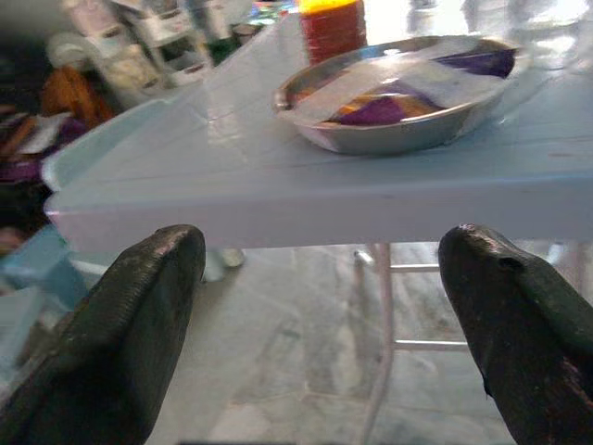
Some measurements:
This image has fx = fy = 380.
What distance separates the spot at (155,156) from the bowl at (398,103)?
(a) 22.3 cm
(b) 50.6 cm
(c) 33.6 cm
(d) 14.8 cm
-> a
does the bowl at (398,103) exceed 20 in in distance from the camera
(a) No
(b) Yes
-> a
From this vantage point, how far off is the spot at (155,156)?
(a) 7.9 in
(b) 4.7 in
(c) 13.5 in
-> c
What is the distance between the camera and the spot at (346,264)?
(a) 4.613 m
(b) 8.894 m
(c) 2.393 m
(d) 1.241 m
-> d
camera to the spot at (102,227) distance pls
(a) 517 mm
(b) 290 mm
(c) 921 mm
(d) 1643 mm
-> b
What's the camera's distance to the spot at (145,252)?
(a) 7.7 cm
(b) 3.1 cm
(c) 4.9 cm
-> a
